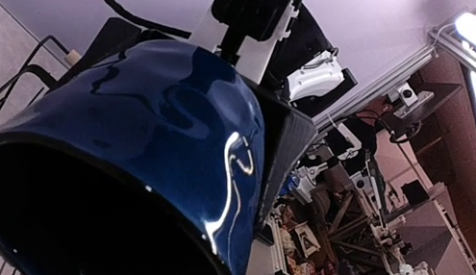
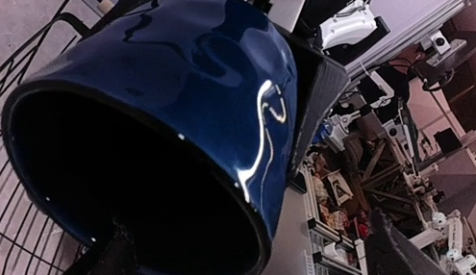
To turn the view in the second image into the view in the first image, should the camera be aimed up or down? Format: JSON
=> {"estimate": "up"}
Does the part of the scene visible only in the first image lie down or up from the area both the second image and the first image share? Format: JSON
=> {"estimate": "up"}
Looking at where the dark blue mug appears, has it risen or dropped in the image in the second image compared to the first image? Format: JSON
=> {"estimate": "risen"}
